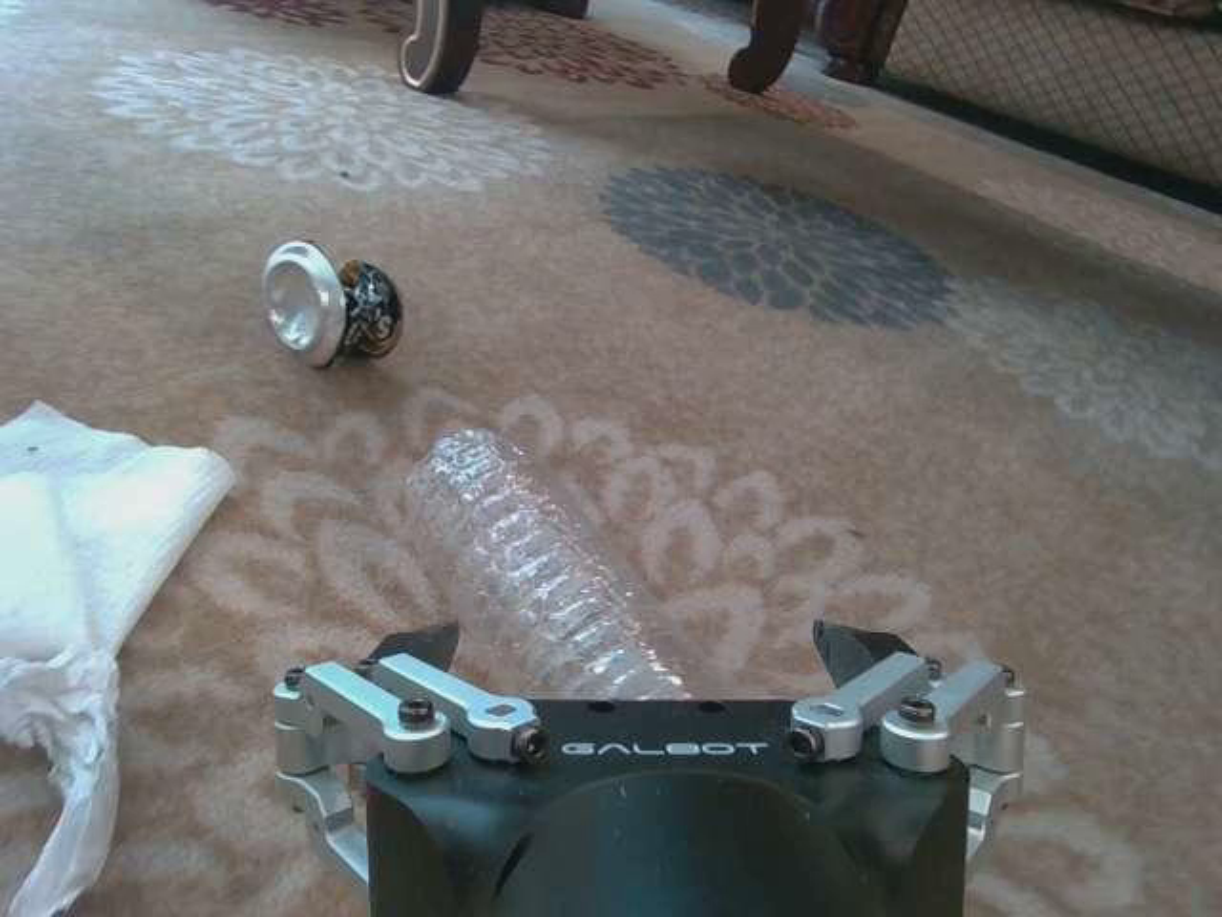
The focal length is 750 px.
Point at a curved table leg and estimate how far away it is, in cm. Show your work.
Pixel: (440, 48)
Endpoints: (401, 46), (476, 46)
Size in pixels = 476 − 401 = 75 px
Real size ≈ 9.5 cm
Depth = focal length × real size ÷ size in pixels = 750 × 9.5 ÷ 75 = 95.0 cm
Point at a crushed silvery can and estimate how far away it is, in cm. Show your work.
Pixel: (329, 314)
Endpoints: (262, 286), (398, 336)
Size in pixels = √((398 − 262)² + (336 − 286)²) = 145 px
Real size ≈ 7.9 cm
Depth = focal length × real size ÷ size in pixels = 750 × 7.9 ÷ 145 = 40.9 cm
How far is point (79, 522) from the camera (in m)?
0.290
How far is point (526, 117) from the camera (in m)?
0.916
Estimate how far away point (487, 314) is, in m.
0.509
